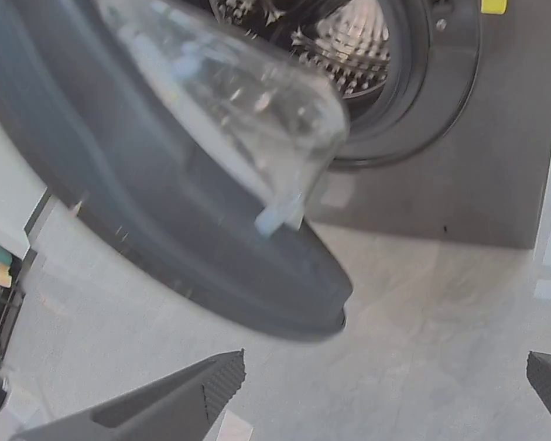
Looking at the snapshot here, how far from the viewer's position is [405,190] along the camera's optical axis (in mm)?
444

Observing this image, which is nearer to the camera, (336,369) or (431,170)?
(431,170)

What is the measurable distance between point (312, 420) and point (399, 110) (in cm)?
56.6

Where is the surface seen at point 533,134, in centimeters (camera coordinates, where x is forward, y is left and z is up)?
(23.0, -26.1, 9.0)

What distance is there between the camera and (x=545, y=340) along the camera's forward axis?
34.6 cm

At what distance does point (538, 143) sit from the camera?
9.23 inches

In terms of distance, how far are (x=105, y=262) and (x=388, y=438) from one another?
1438 mm

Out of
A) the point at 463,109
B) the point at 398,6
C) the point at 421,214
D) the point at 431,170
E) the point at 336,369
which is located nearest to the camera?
the point at 398,6

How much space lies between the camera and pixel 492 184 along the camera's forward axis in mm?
327

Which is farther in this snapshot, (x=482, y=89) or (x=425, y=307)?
(x=425, y=307)

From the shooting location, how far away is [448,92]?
254mm

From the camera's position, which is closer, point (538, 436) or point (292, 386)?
point (538, 436)

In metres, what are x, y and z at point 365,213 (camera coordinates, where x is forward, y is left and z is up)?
(0.583, -0.174, 0.013)

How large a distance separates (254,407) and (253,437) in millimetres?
64

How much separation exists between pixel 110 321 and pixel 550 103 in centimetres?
141.2

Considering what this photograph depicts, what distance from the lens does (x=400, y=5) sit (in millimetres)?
207

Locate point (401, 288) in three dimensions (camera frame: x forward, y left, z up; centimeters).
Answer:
(56.0, -24.3, -13.9)

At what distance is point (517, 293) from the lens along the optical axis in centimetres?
41.2

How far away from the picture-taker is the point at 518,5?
0.145 m

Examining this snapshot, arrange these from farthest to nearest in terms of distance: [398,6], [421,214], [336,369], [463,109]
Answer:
1. [336,369]
2. [421,214]
3. [463,109]
4. [398,6]

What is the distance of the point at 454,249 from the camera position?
0.527 meters

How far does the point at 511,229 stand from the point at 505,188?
0.120 metres

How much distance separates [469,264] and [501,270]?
62 millimetres
